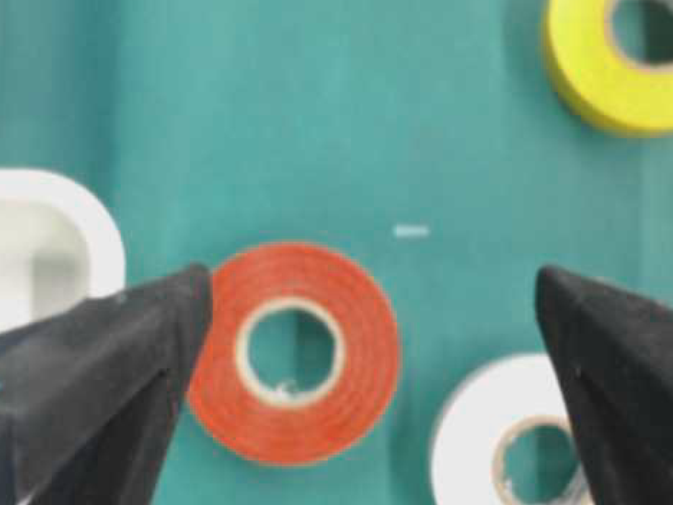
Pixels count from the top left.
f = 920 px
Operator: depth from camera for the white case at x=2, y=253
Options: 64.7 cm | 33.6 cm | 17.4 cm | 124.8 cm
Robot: 33.6 cm
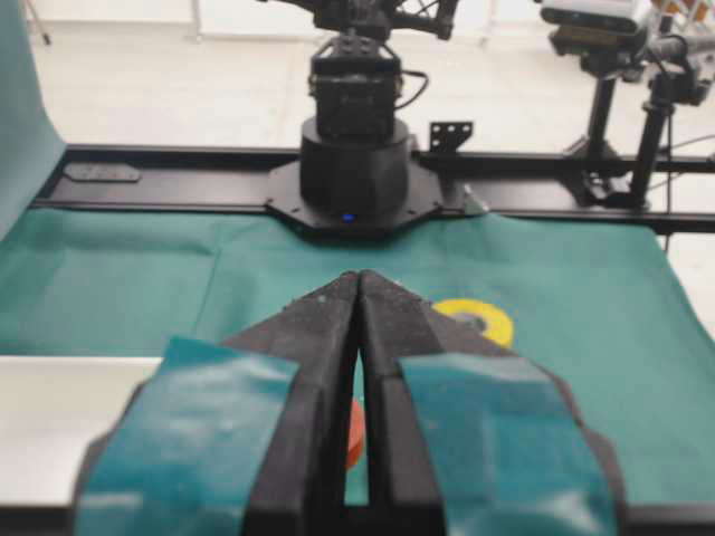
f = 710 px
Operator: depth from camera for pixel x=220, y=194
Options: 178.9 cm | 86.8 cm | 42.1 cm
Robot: 86.8 cm
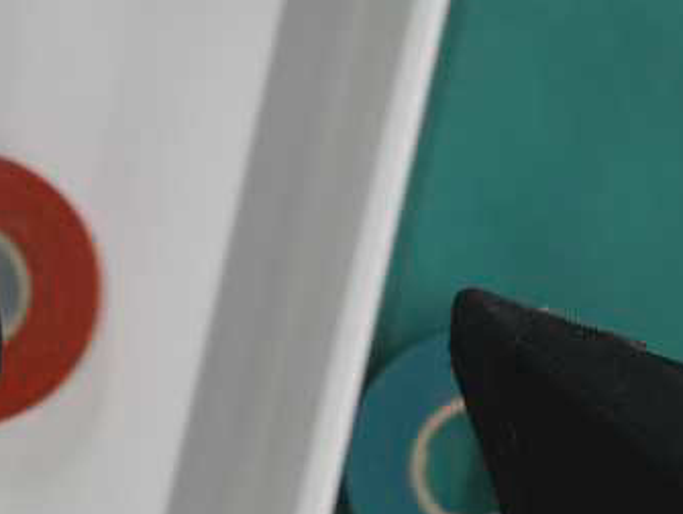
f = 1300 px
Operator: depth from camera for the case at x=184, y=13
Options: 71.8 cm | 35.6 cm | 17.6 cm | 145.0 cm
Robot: 35.6 cm
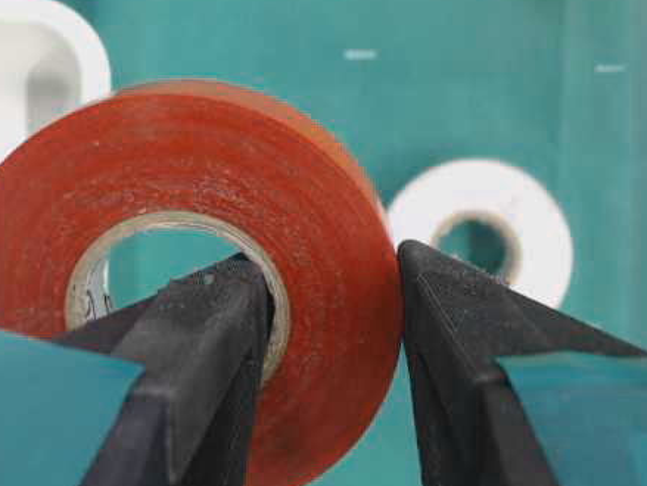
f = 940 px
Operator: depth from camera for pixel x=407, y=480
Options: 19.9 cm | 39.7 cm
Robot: 39.7 cm
